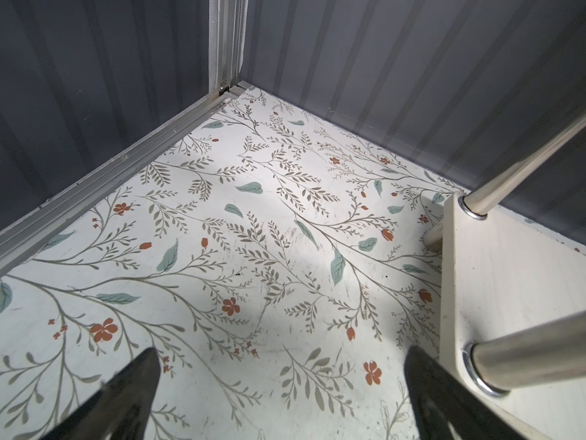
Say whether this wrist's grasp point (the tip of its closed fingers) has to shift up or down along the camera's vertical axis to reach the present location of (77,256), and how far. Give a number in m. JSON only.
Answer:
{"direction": "up", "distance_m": 0.023}

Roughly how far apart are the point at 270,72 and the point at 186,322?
0.43 metres

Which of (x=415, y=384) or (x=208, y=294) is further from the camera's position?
(x=208, y=294)

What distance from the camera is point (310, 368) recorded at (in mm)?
196

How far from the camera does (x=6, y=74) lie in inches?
7.47

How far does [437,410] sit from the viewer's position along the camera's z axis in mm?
78

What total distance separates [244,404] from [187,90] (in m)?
0.43

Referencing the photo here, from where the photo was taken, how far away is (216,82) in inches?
18.10

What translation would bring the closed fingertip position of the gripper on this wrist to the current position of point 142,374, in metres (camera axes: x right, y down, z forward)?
(-0.046, -0.002, -0.013)

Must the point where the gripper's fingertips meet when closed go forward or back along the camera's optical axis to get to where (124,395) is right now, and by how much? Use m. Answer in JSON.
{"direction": "back", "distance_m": 0.022}

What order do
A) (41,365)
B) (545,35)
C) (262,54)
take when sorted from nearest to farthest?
(41,365) → (545,35) → (262,54)

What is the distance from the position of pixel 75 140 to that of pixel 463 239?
0.41m

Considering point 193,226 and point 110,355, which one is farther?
point 193,226

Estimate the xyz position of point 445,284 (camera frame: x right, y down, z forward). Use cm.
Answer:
(12.5, 5.0, 21.0)

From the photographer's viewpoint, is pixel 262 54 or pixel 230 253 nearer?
pixel 230 253

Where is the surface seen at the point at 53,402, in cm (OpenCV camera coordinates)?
(-14.6, 10.4, 14.3)

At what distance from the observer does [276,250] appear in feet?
0.82

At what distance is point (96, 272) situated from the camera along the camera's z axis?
0.19 metres

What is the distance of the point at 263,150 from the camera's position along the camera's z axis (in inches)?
13.32

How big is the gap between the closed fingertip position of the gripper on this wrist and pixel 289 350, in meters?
0.12

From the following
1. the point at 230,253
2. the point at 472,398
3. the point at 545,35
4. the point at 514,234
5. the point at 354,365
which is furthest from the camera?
the point at 545,35

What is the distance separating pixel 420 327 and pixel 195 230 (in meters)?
0.23

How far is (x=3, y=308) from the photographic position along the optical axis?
0.16 metres

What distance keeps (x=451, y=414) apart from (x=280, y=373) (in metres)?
0.14

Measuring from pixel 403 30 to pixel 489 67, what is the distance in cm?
12.5

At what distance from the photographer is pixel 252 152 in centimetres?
32.8

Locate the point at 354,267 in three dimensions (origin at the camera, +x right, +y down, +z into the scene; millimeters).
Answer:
(65, 47, 264)
